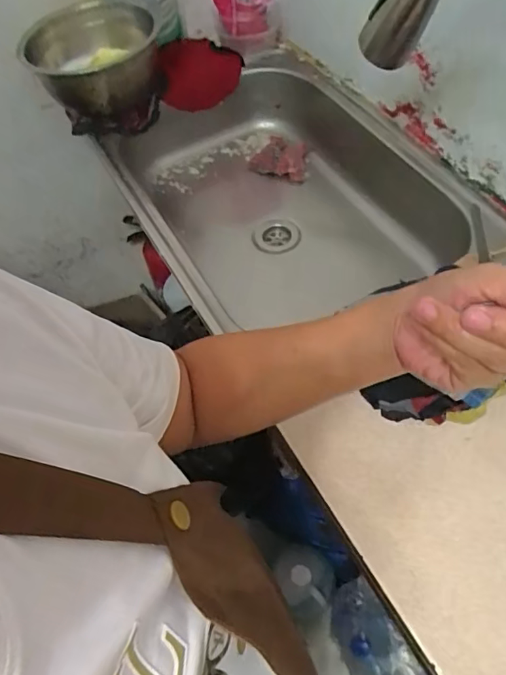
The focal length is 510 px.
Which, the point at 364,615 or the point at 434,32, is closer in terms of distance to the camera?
the point at 434,32

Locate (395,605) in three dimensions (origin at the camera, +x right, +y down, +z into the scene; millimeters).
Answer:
(122, 230, 440)

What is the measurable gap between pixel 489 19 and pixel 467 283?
0.426 metres

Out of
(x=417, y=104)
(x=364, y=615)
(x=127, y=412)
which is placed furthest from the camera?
(x=364, y=615)

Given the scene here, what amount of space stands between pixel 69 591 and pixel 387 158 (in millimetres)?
768

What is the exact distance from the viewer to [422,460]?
501 mm

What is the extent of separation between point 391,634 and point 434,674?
19.66 inches

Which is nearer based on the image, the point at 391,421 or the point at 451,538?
the point at 451,538

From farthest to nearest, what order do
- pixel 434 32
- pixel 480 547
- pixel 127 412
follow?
pixel 434 32 → pixel 480 547 → pixel 127 412

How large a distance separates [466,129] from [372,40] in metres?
0.244

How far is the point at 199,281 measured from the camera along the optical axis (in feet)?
2.059

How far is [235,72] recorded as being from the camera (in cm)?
87.8

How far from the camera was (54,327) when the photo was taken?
0.812 ft

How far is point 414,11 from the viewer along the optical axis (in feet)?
1.355

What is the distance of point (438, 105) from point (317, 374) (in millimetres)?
486

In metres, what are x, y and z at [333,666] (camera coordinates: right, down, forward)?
(0.170, 0.694, 1.081)

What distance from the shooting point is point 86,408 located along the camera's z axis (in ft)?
0.786

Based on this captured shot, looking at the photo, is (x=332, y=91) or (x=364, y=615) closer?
(x=332, y=91)

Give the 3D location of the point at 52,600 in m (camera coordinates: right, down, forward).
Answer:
(-0.073, 0.096, 0.186)

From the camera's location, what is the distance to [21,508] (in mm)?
190

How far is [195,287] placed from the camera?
24.48 inches

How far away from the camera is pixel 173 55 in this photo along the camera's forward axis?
87.0 centimetres

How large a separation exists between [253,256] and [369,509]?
0.469 meters
